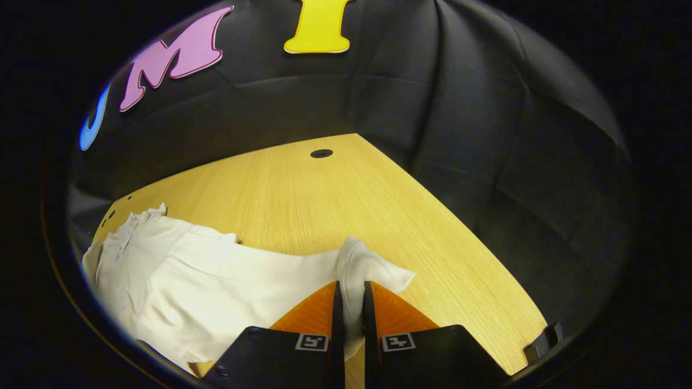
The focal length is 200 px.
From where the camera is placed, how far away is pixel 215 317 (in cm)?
11.9

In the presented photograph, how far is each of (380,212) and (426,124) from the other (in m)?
0.403

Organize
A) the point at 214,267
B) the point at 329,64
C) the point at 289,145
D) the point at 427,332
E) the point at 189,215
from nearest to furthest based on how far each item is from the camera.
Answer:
the point at 427,332
the point at 214,267
the point at 189,215
the point at 329,64
the point at 289,145

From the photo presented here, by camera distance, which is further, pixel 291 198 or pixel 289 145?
pixel 289 145

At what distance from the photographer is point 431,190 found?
557mm

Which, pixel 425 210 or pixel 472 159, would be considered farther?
pixel 472 159

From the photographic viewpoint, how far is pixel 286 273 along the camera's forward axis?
0.173 meters

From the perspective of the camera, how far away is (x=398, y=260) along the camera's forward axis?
0.182 metres

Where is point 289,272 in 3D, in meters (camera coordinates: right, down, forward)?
(-0.059, 0.090, 0.175)

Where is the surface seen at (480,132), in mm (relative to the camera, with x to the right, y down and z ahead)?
(351, -191, 384)

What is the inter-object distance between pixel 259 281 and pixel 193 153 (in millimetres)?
529

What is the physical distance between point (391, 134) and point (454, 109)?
22.4 centimetres

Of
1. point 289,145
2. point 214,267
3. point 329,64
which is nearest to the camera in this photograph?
point 214,267

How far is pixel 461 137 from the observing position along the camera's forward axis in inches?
16.84

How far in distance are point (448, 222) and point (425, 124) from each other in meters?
0.401

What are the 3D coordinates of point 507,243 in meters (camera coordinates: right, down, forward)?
(0.465, 0.152, 0.380)

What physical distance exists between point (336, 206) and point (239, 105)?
0.414 m

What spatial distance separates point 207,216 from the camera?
0.258 m

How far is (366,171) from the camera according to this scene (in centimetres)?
35.4

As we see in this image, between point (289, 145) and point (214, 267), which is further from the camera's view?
point (289, 145)

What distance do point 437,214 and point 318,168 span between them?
9.73 inches

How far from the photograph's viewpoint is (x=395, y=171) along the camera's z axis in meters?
0.352

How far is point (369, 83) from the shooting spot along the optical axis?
1.520ft
